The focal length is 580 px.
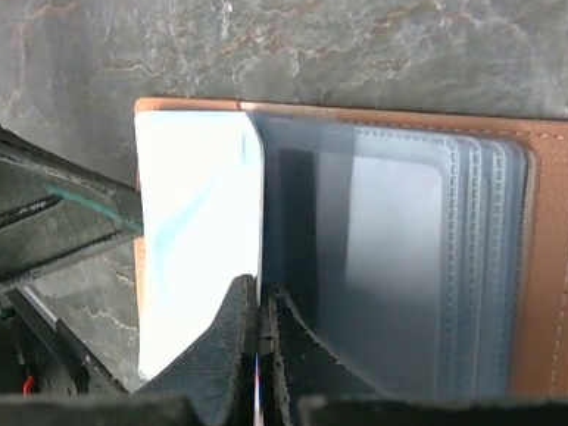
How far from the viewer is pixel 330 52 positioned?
0.141 m

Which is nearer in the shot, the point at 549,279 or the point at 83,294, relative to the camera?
the point at 549,279

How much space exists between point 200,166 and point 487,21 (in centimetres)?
9.8

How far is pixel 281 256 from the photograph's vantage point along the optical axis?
0.162 metres

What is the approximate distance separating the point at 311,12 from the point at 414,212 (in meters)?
0.057

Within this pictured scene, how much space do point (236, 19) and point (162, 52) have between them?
0.146 feet

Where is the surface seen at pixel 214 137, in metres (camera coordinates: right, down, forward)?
(-0.021, -0.023, 0.174)

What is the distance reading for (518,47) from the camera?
106 millimetres

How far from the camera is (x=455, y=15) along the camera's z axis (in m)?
0.114

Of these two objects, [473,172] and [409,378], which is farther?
[409,378]

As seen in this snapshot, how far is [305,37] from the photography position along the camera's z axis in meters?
0.146

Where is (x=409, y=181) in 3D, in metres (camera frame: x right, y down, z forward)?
(0.027, -0.007, 0.124)

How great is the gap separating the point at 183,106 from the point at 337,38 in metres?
0.074

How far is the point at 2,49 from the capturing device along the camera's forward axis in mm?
337

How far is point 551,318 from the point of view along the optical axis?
108 millimetres

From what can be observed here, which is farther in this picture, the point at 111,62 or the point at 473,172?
the point at 111,62

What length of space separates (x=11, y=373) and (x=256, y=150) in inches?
11.43

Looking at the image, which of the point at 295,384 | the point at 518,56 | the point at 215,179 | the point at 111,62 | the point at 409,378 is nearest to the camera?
the point at 295,384

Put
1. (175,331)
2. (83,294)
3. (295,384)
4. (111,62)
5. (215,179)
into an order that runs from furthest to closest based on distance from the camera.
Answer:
(83,294), (111,62), (175,331), (215,179), (295,384)

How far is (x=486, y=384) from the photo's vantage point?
0.120m

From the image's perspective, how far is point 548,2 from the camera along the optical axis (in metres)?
0.101

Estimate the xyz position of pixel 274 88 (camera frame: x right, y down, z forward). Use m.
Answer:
(-0.003, -0.034, 0.159)

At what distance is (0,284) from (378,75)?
15.9 centimetres
